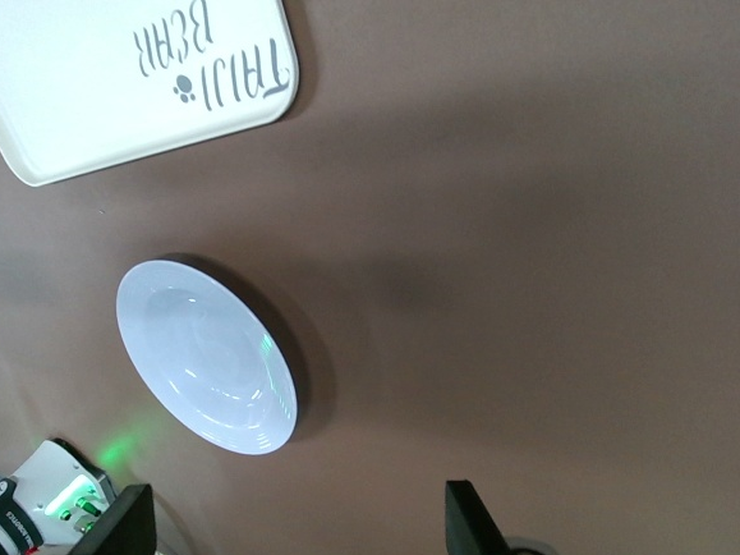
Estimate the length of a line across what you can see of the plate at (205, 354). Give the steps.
Actual size ≈ 21.5 cm
Edge pixels: (125, 276), (288, 439)
Apparent size = √((288 − 125)² + (439 − 276)²) = 231 px
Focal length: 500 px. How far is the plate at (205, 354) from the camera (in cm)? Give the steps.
Distance from the camera = focal length × actual size ÷ apparent size = 500 × 21.5 ÷ 231 = 46.5 cm
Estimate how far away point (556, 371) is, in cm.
32.6
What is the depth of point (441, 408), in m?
0.393
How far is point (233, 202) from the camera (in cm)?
39.7
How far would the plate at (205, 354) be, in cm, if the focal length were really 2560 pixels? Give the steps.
Distance from the camera = focal length × actual size ÷ apparent size = 2560 × 21.5 ÷ 231 = 238.3 cm
